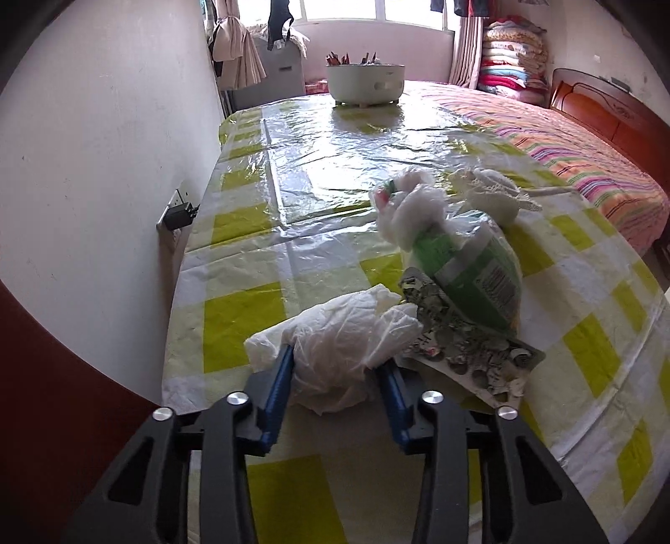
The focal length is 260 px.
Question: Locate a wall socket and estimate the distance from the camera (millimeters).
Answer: [179, 198], 565 mm

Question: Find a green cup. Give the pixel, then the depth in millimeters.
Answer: Not in the image

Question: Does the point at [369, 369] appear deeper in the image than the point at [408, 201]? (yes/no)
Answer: No

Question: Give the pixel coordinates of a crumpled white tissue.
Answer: [335, 334]

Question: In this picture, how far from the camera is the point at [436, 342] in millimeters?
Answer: 117 mm

